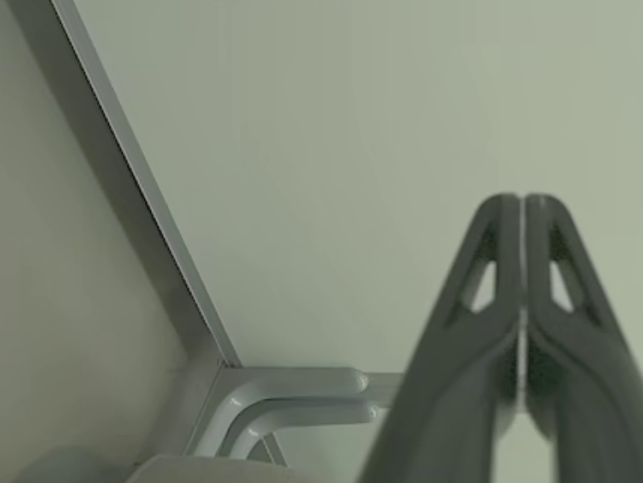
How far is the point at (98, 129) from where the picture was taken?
In this image, the depth of the point at (98, 129) is roughly 32.8 in.
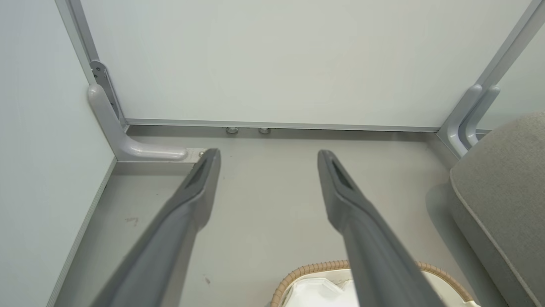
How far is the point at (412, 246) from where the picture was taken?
In this image, the depth of the point at (412, 246) is roughly 21.8 in.
